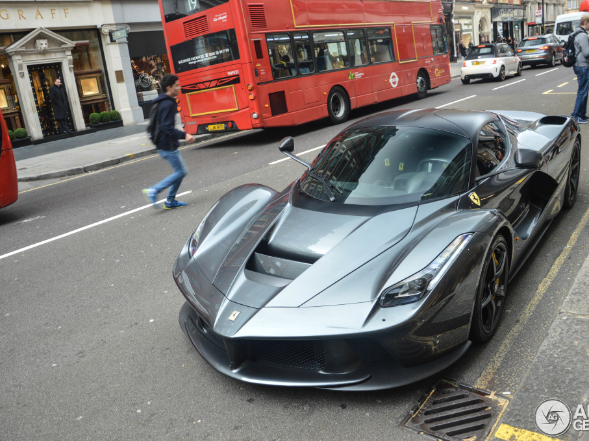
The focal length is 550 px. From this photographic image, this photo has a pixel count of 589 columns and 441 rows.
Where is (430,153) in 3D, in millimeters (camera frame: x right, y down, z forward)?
(920, -456, 3694)

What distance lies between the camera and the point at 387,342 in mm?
2574

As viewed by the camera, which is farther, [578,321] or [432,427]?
[578,321]

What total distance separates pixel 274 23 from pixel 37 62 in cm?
1019

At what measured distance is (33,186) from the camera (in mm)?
11044

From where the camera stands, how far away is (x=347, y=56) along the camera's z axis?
14.6 m

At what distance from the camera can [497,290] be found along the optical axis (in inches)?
130

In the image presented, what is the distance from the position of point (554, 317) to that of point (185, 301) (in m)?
2.59

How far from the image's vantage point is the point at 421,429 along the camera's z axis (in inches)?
102

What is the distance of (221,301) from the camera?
292 centimetres

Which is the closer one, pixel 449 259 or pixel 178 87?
pixel 449 259

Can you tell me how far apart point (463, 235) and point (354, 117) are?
44.6ft

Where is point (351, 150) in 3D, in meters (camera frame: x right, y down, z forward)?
(0.42, -0.52, 4.00)

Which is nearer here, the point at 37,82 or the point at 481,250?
the point at 481,250

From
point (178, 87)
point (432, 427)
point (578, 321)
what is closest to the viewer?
point (432, 427)

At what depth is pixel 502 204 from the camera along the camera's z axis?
374cm

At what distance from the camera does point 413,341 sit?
8.63 feet

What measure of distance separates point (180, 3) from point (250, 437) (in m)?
11.9

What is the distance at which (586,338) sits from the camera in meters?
3.09

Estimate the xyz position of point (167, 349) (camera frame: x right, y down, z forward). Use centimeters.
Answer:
(-82, 84, 354)

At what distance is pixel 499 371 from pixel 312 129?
38.3ft

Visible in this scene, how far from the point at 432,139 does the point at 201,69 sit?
389 inches

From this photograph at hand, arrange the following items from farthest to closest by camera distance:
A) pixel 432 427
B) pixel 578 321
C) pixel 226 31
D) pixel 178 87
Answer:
pixel 226 31 > pixel 178 87 > pixel 578 321 > pixel 432 427
